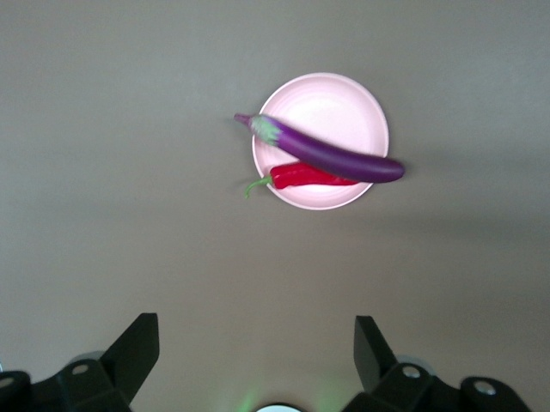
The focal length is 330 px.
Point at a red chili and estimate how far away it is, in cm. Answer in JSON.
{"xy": [298, 173], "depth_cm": 49.2}
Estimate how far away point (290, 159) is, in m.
0.521
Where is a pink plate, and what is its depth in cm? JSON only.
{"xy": [325, 105], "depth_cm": 49.7}
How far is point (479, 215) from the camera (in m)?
0.510
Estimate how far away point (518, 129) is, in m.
0.470
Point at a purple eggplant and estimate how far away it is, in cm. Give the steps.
Position in the image: (350, 165)
Edge pixels: (247, 126), (397, 179)
Apparent span = sqrt((397 - 247)^2 + (179 - 126)^2) = 159 px
Real span ≈ 22.2 cm
Depth = focal length * real span / apparent span = 330 * 22.2 / 159 = 46.1 cm
